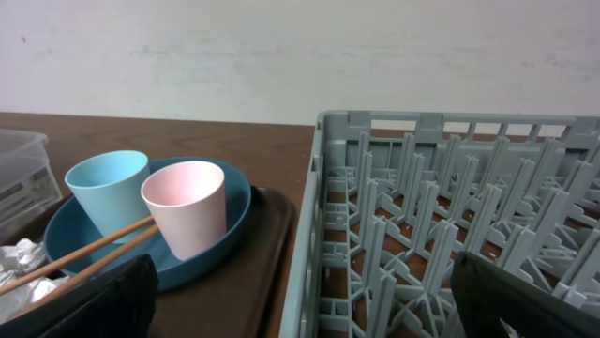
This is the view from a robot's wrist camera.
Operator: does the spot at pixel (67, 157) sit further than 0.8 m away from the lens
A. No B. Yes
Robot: A
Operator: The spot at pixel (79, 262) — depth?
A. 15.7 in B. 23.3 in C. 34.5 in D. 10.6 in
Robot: D
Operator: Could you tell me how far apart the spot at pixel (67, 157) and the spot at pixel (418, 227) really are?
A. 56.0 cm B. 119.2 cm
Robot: A
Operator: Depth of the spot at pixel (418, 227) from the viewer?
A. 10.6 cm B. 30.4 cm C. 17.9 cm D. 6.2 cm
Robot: B
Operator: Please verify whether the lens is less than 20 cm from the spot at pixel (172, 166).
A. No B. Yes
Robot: A
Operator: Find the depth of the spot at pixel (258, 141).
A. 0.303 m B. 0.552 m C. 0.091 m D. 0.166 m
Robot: B
